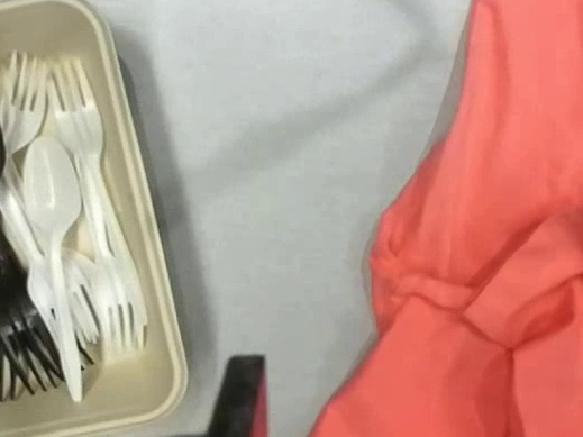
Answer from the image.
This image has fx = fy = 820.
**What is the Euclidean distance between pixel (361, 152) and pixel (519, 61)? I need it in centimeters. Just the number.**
9.8

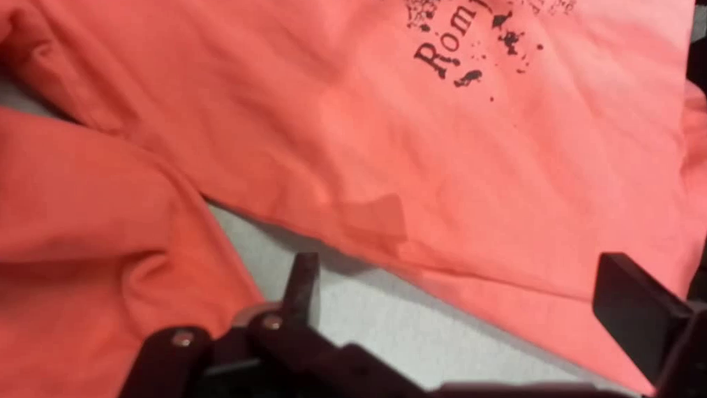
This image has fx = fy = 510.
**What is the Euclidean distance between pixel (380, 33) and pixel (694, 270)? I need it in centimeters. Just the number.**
22.4

